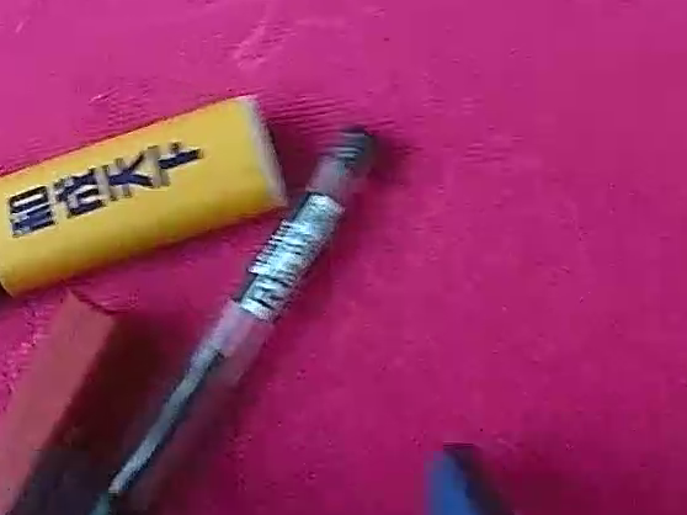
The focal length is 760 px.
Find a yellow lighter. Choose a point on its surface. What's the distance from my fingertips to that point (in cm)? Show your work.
Where the fingertips would meet: pixel (267, 464), depth ≈ 12.9 cm
Yellow lighter: pixel (193, 174), depth ≈ 13.1 cm
Ahead = object depth - fingertip depth = 13.1 - 12.9 = 0.2 cm
Right of the fingertips ≈ -1.3 cm
Down from the fingertips ≈ -5.1 cm
Total distance = sqrt(ahead^2 + right^2 + down^2) = sqrt(0.2^2 + (-1.3)^2 + (-5.1)^2) = 5.3 cm
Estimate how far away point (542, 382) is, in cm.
12.8
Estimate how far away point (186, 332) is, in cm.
13.8
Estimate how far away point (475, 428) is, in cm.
12.8
